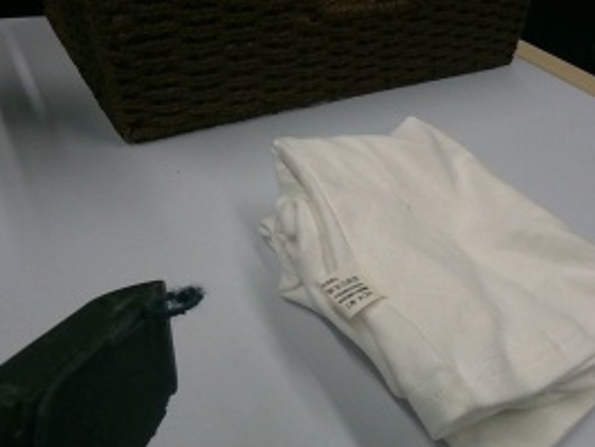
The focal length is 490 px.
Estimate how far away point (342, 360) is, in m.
0.219
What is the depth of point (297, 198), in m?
0.224
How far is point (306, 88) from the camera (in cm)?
37.4
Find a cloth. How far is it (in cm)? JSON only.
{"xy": [452, 293], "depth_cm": 19.9}
